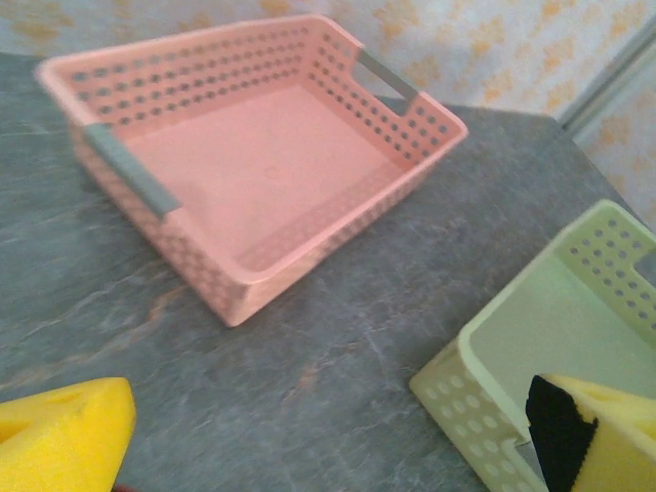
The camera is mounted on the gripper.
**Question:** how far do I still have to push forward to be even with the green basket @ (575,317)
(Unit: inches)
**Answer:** approximately 10.6 inches

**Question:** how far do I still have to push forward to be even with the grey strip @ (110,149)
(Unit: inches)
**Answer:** approximately 6.5 inches

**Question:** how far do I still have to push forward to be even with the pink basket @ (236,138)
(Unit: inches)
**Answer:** approximately 12.9 inches

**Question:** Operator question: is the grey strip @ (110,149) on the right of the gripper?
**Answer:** no

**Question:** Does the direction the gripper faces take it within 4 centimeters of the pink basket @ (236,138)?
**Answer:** no

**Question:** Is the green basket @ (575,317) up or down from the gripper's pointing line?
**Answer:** down

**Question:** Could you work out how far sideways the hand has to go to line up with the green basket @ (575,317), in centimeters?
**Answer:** right 25.0 centimeters

